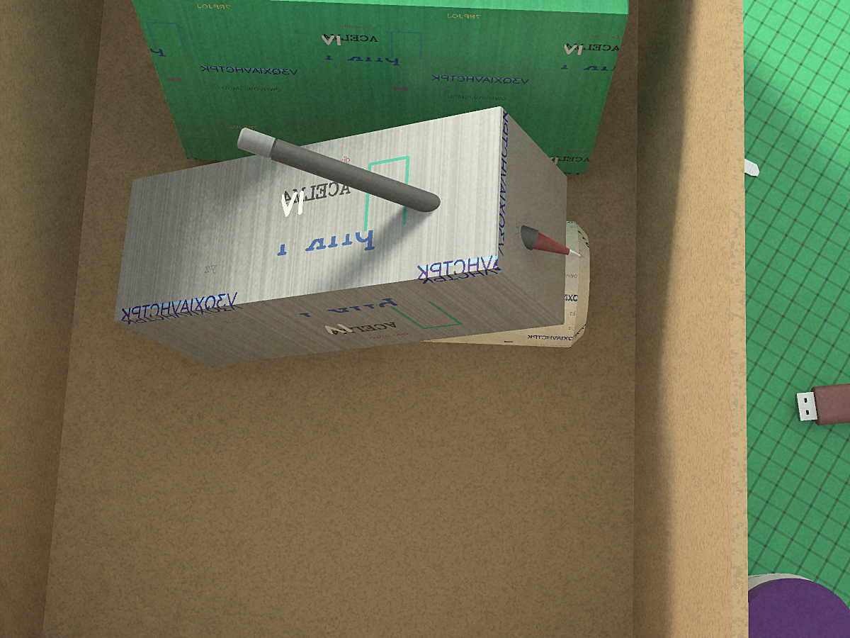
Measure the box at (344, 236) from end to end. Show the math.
Real size ≈ 20.2 cm
Endpoints: (121, 263), (566, 211)
Size in the image = √((566 - 121)² + (263 - 211)²) = 448 px
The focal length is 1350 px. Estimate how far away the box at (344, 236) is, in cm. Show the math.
Distance from the camera = focal length × real size / size in the image = 1350 × 20.2 / 448 = 60.9 cm
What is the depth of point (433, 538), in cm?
67.0
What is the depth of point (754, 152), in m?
0.715
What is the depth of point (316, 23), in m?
0.576
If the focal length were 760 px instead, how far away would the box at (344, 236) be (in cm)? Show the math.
Distance from the camera = focal length × real size / size in the image = 760 × 20.2 / 448 = 34.3 cm
